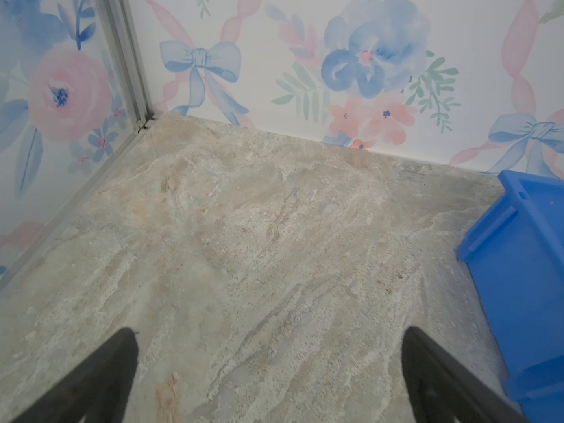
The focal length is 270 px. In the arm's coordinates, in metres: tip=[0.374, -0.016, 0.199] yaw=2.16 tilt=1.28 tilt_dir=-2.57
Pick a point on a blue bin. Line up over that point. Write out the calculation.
Blue bin: at (561, 252)
Where the gripper would land: below the picture
Offset right in the picture: about 0.254 m
Offset up in the picture: about 0.094 m
Picture right, in the arm's axes = (cos(yaw), sin(yaw)) = (cos(2.16), sin(2.16)) = (-0.556, 0.831)
Picture up, in the arm's axes = (-sin(yaw), cos(yaw)) = (-0.831, -0.556)
Move = offset right * picture right + offset up * picture up = 0.254 * (-0.556, 0.831) + 0.094 * (-0.831, -0.556) = (-0.219, 0.159) m
Goal = tip + move = (0.374, -0.016) + (-0.219, 0.159) = (0.155, 0.143) m
Distance to move = sqrt((-0.219)^2 + 0.159^2) = 0.271 m
Lined up before the move (within 0.02 m)? 0.271 >= 0.02, so no
